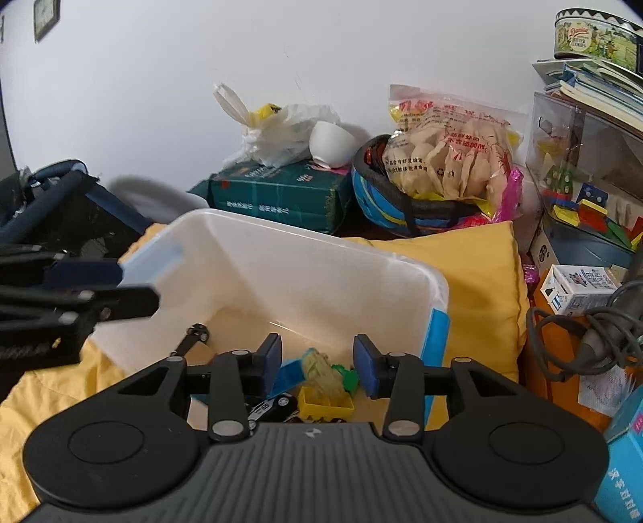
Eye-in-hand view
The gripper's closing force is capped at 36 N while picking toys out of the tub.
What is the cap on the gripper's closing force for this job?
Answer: 36 N
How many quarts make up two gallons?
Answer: 8 quarts
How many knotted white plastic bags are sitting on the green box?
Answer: There is one knotted white plastic bag on the green box.
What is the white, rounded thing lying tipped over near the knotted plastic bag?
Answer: a bowl or cup
From where this photo was taken, how far away is the white bowl at pixel (334, 143)?
Answer: 19.4in
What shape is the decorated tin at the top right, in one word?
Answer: cylindrical
